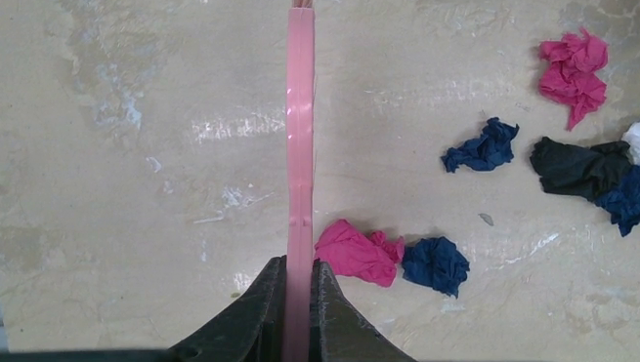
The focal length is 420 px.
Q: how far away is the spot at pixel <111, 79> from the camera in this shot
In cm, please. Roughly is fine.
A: 35 centimeters
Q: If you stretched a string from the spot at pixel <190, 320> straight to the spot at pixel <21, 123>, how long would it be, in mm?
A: 222 millimeters
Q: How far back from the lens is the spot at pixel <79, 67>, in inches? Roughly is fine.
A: 14 inches
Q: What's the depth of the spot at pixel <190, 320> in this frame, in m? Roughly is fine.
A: 0.36 meters
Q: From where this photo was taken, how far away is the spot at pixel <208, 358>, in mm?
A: 66 millimeters
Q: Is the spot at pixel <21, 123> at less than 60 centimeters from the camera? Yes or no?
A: yes
